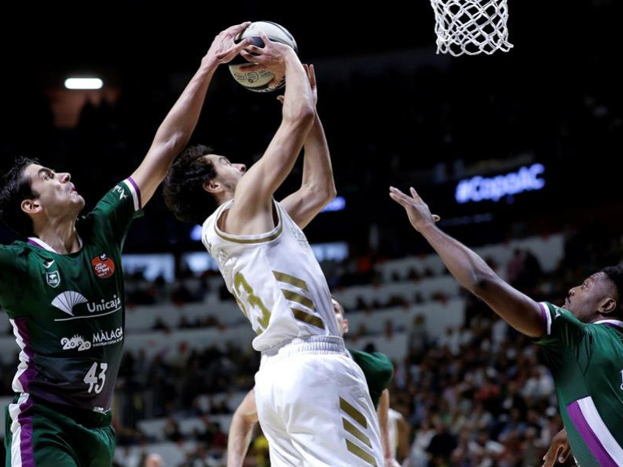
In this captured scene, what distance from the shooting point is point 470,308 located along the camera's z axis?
17.9 meters

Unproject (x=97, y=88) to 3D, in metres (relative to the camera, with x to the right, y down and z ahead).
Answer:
(-5.78, -3.93, 24.01)

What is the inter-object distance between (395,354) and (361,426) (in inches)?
541

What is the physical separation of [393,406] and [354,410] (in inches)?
436

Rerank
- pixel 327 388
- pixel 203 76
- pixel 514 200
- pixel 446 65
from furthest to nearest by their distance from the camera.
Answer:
pixel 446 65 → pixel 514 200 → pixel 203 76 → pixel 327 388

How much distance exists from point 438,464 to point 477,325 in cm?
495

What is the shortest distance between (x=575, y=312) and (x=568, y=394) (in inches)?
20.5

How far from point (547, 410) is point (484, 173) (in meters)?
8.32

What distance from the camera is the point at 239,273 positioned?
407cm

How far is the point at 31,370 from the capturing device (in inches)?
171

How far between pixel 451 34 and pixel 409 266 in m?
14.8

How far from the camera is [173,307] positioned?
20.2m

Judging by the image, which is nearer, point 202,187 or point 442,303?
point 202,187

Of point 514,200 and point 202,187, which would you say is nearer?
point 202,187

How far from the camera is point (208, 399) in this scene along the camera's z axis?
17.0m

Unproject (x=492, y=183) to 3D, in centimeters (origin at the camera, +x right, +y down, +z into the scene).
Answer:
(398, -109, 1958)

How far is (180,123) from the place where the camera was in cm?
498

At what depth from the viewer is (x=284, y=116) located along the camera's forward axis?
4.16 metres

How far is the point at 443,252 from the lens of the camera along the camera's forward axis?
4017 mm

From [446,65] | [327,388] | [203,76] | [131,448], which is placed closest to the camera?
[327,388]

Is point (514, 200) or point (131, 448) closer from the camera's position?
point (131, 448)

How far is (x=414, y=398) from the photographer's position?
14.7 metres

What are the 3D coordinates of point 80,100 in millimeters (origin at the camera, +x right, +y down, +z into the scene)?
(-6317, -3637, 24287)
